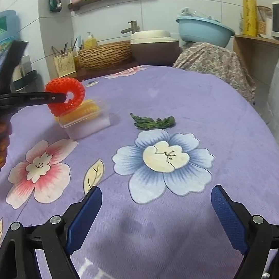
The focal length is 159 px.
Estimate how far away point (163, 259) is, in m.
0.117
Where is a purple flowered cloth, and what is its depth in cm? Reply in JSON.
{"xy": [195, 101], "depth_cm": 33.0}
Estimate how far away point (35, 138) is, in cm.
27.7
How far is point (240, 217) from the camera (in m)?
0.072
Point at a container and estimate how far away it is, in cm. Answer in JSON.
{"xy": [86, 126], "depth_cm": 27.2}
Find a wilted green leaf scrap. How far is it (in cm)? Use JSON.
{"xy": [153, 122], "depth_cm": 28.0}
